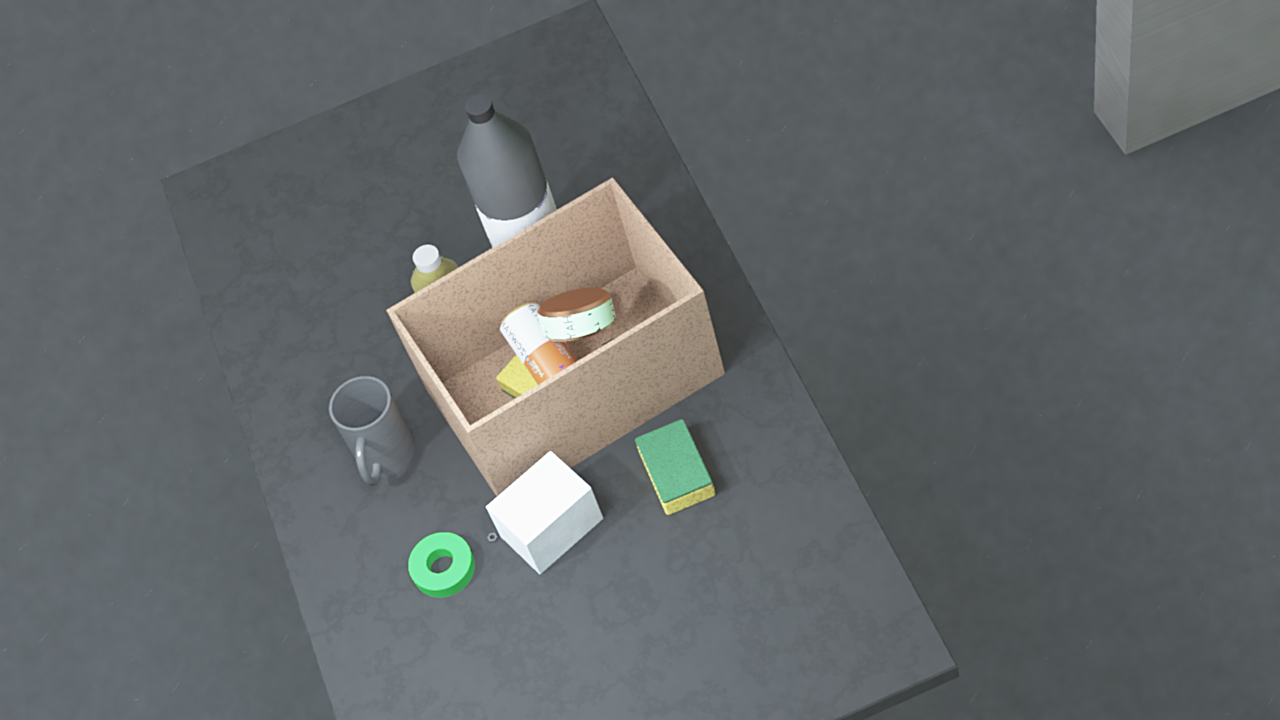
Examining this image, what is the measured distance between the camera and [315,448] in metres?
2.332

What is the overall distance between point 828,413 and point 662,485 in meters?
0.883

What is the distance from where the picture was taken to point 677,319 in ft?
7.088

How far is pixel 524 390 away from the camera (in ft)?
7.498

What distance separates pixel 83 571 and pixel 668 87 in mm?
1280

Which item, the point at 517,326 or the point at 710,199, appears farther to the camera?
the point at 710,199

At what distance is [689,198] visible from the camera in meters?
2.438

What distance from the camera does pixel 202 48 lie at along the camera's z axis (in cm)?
369.6

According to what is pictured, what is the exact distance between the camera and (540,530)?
2134 mm

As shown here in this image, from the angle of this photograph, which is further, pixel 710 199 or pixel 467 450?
pixel 710 199

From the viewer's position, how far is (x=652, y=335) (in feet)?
7.075

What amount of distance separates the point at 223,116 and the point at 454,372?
143.3cm

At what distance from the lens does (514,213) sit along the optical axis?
2.259 metres

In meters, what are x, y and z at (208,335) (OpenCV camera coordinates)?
(-0.730, -0.041, 3.320)

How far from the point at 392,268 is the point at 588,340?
289 millimetres

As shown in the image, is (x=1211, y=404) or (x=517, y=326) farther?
(x=1211, y=404)

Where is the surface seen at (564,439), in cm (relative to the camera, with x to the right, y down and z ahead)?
(-8.5, 8.9, 220.8)
